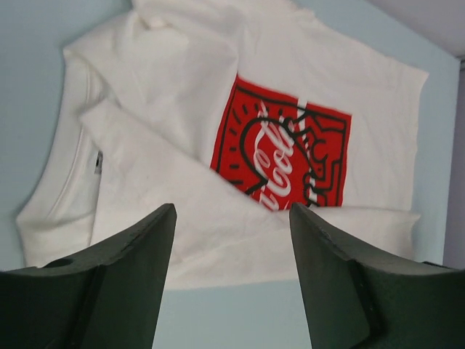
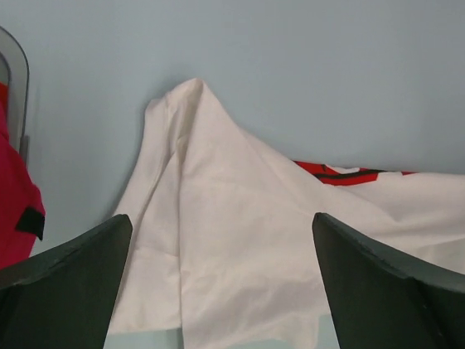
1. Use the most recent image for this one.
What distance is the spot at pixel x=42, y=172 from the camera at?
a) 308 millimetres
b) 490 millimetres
a)
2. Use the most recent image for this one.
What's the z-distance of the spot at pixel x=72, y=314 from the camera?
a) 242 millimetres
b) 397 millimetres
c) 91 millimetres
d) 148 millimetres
c)
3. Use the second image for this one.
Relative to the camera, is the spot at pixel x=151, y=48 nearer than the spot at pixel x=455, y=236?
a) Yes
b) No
a)
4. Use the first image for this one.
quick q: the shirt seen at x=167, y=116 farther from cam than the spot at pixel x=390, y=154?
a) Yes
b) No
b)
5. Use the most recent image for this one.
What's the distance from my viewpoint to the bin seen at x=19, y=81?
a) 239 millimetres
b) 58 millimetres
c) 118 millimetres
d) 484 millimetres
a)
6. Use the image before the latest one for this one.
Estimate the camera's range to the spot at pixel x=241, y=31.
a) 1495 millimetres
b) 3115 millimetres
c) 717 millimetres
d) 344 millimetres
d)
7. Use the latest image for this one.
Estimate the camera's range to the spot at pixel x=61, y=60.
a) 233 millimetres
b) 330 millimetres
b)
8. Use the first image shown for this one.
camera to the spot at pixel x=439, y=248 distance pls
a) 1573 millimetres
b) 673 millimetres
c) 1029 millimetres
b)
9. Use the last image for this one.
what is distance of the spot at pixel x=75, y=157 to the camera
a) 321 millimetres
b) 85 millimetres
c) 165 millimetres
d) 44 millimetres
a)
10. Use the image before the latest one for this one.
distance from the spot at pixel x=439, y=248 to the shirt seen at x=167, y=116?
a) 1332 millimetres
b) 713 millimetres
b)
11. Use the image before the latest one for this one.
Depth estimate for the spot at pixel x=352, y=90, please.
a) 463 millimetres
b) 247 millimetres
a)
